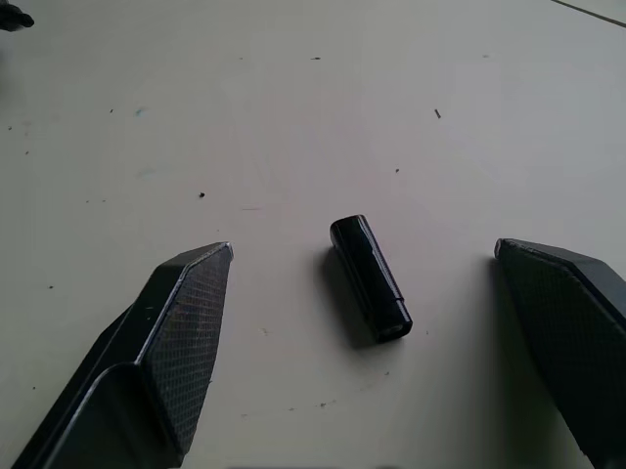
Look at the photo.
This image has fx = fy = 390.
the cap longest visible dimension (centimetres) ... 3.5
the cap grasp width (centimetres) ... 1.0
